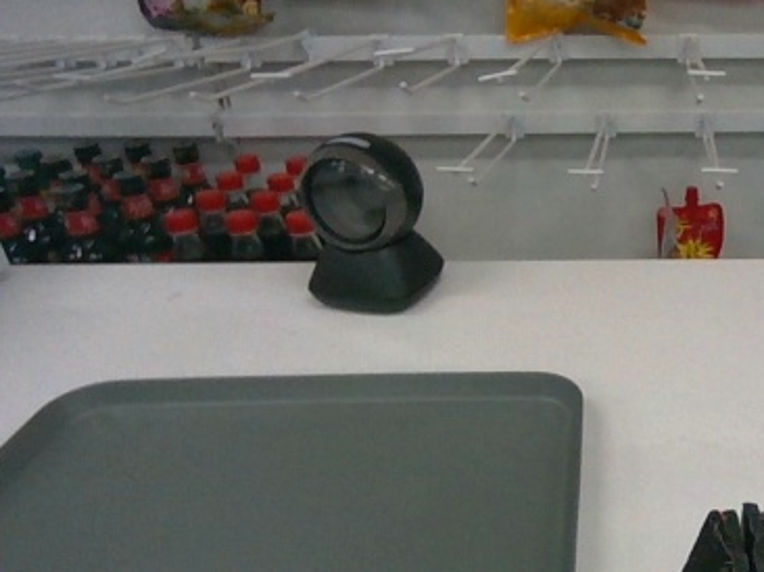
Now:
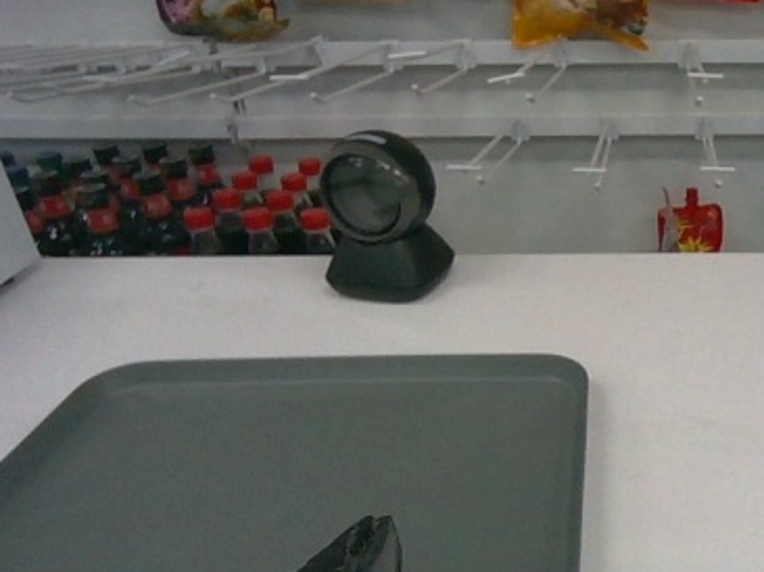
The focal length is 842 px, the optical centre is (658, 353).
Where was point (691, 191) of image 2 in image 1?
[692, 190]
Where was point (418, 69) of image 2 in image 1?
[409, 65]
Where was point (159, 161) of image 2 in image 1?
[141, 160]
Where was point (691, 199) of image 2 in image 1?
[692, 198]
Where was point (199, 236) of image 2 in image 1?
[181, 239]
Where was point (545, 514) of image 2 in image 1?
[537, 551]
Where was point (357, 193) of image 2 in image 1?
[341, 198]
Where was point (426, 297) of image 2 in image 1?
[414, 308]
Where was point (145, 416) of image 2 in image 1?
[112, 440]
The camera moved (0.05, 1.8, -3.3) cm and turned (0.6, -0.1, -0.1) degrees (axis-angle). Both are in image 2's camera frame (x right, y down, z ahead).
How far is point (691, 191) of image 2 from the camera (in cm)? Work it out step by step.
Same point in image 1: (692, 190)
Lens distortion: small
With the camera's turn undone = (692, 190) rotated by (-0.6, 0.1, 0.1) degrees = (694, 199)
Shift in y = 199 - 191 = 8 px, too small to triangulate
Depth ~ 119.5 cm
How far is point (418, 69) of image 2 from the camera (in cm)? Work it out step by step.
Same point in image 1: (409, 65)
Lens distortion: small
With the camera's turn undone = (409, 65) rotated by (-0.6, 0.1, 0.1) degrees = (412, 75)
Shift in x = 412 - 418 = -6 px, too small to triangulate
Depth ~ 113.1 cm
